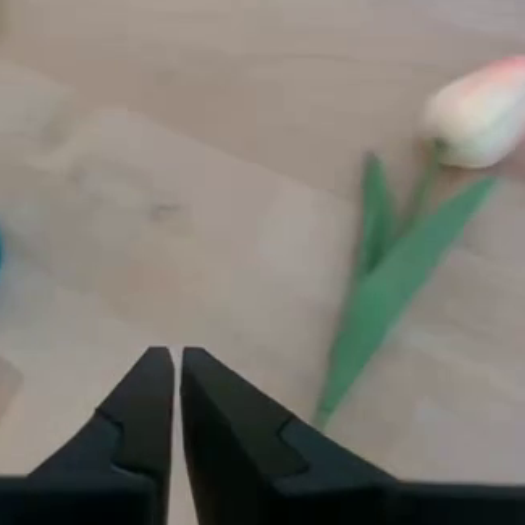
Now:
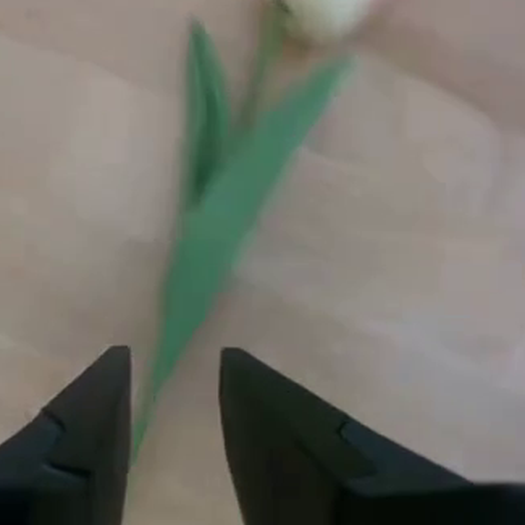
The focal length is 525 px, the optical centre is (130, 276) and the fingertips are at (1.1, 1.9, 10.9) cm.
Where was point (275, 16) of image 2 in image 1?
[434, 154]
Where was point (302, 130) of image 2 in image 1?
[454, 230]
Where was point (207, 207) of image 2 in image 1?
[373, 281]
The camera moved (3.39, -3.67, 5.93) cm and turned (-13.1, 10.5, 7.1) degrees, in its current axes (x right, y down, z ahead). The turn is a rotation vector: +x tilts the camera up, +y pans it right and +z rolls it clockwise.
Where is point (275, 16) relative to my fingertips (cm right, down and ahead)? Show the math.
Match in image 1: (434, 154)
Lens distortion: small, but the parallax is too slight for a reliable depth
Estimated depth ≈ 16.7 cm
Right of the camera ≈ 4.7 cm
Down from the camera ≈ -8.4 cm
From the fingertips = (right, down, depth) - fingertips = (4.7, -8.4, 16.7) - (1.1, 1.9, 10.9) = (3.6, -10.3, 5.8) cm
If I closed now, would that point be between the fingertips? no
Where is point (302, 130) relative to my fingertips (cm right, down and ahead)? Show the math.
Match in image 1: (454, 230)
Lens distortion: small
Without the rotation = (454, 230) rotated by (13.1, -10.5, -7.1) degrees = (332, 81)
Parallax in y = 81 - 130 = -49 px
Pixels from centre = 81 - 276 = -195 px
Depth = (focal length · move down - pixels from centre · move ahead) / parallax = (525 · (-3.67) - (-195) · 5.93) / (-49) = (-1926.75 - (-1156.35)) / (-49) = -770.4 / (-49) = 15.7 cm
Right of the camera = (x - centre x) · depth / focal length = (302 - 130) · 15.7 / 525 = 5.1 cm
Down from the camera = (y - centre y) · depth / focal length = (130 - 276) · 15.7 / 525 = -4.4 cm
From the fingertips = (right, down, depth) - fingertips = (5.1, -4.4, 15.7) - (1.1, 1.9, 10.9) = (4.0, -6.3, 4.8) cm
If I closed now, would that point be between the fingertips? no
